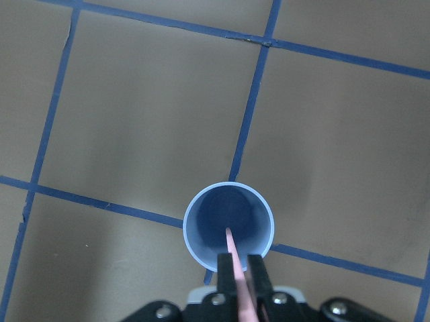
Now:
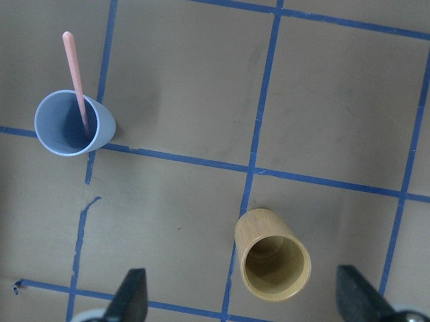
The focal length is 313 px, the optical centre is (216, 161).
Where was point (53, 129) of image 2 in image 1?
[193, 225]
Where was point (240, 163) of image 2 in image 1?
[413, 274]
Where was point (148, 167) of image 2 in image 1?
[289, 270]
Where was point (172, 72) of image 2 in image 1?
[329, 151]
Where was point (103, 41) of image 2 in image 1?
[243, 107]
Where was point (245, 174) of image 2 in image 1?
[419, 289]
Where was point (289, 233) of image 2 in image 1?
out of view
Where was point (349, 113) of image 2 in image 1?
out of view
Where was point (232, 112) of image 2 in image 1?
[405, 206]
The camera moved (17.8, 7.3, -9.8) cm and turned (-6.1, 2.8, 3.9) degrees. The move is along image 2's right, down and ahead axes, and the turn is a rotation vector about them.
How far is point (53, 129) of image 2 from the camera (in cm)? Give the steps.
In image 1: (193, 225)
Lens distortion: small
With the camera's turn undone = (193, 225) rotated by (6.1, -2.8, -3.9) degrees = (181, 193)
Parallax in x = 181 − 53 = 128 px
Pixels from centre = 181 − 216 = -35 px
Depth = (focal length × move right − pixels from centre × move ahead) ÷ parallax = (313 × 17.8 − (-35) × (-9.8)) ÷ 128 = (5571.4 − 343) ÷ 128 = 5228.4 ÷ 128 = 40.8 cm
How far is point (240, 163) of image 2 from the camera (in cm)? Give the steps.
In image 1: (413, 274)
Lens distortion: small
With the camera's turn undone = (413, 274) rotated by (6.1, -2.8, -3.9) degrees = (393, 223)
Parallax in x = 393 − 240 = 153 px
Pixels from centre = 393 − 216 = 177 px
Depth = (focal length × move right − pixels from centre × move ahead) ÷ parallax = (313 × 17.8 − 177 × (-9.8)) ÷ 153 = (5571.4 − (-1734.6)) ÷ 153 = 7306 ÷ 153 = 47.8 cm
